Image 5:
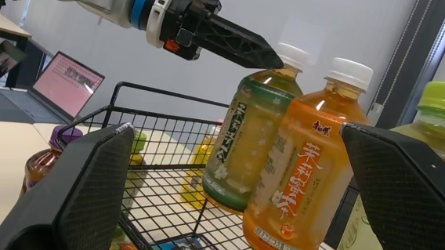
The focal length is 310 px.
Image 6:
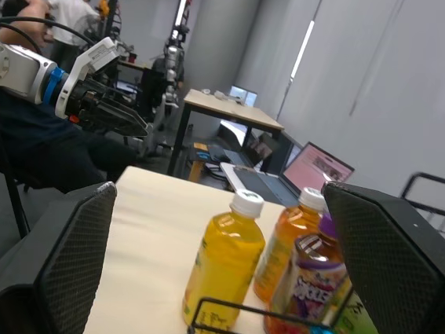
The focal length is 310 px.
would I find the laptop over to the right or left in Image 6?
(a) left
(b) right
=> b
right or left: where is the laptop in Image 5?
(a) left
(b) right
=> a
